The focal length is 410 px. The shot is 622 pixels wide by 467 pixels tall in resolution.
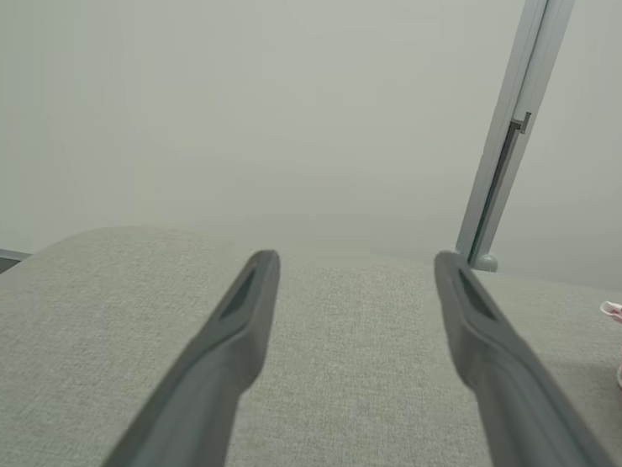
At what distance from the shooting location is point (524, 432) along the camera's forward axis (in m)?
0.058

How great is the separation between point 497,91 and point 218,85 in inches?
17.87

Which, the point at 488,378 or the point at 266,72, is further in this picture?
the point at 266,72

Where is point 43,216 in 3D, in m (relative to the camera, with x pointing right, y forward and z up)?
(-0.542, 0.910, 0.034)

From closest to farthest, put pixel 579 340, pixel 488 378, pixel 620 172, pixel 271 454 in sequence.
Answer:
pixel 488 378
pixel 271 454
pixel 579 340
pixel 620 172

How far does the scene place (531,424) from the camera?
5.8cm

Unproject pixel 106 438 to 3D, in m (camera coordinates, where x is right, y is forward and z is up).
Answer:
(-0.113, 0.242, -0.114)

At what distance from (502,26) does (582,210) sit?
1.133 feet

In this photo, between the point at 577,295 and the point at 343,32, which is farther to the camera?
the point at 343,32

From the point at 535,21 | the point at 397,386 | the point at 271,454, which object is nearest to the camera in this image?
the point at 271,454

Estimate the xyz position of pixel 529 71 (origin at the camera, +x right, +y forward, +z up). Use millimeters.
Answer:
(338, 601, 252)

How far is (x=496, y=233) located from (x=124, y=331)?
0.631 metres

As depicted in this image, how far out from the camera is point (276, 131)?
2.384ft

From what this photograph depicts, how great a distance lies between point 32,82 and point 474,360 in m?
0.923

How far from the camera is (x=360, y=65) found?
0.650 meters

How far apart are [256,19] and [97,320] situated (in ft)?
1.695

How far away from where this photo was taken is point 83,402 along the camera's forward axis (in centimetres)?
26.2

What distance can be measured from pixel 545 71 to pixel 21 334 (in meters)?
0.710

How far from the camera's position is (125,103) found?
0.762m

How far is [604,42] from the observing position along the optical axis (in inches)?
21.99

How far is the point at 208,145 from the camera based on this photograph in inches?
30.12

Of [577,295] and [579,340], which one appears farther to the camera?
[577,295]

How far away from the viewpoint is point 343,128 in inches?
27.51
